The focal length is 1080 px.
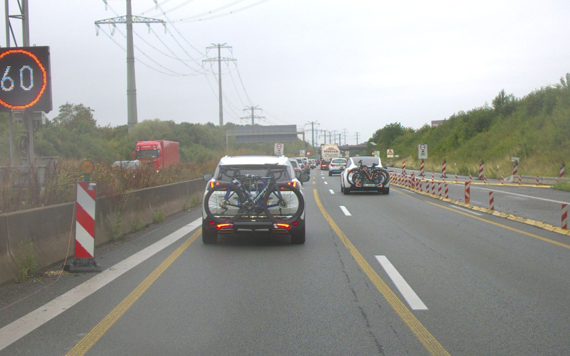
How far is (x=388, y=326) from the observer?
9896 mm

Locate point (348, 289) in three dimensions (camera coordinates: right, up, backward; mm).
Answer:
(741, -1311, -12733)

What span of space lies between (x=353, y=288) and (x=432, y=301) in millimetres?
1181

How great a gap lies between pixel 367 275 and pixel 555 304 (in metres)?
3.29

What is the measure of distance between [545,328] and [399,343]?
5.41ft

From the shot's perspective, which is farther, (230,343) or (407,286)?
(407,286)

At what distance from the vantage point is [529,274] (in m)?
14.3

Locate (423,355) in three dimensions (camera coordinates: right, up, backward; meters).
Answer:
(1.07, -1.36, -8.38)

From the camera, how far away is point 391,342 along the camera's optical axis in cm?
897

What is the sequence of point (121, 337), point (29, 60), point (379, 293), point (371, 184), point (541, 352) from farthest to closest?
1. point (371, 184)
2. point (29, 60)
3. point (379, 293)
4. point (121, 337)
5. point (541, 352)

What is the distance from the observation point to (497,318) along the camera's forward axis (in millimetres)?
10431

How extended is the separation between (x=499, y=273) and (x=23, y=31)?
9.45 m

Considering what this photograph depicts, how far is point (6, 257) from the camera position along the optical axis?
41.5 feet

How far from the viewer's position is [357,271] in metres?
14.5

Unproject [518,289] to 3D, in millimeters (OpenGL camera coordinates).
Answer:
(2736, -1295, -12675)

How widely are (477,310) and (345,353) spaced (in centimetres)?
279

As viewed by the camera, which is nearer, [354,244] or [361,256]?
[361,256]

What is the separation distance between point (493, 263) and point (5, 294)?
7.11 m

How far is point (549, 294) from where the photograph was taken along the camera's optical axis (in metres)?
12.1

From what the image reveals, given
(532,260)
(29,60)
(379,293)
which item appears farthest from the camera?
(29,60)

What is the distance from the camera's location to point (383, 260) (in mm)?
16044

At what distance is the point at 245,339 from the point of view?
913cm

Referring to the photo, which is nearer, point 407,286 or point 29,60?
point 407,286
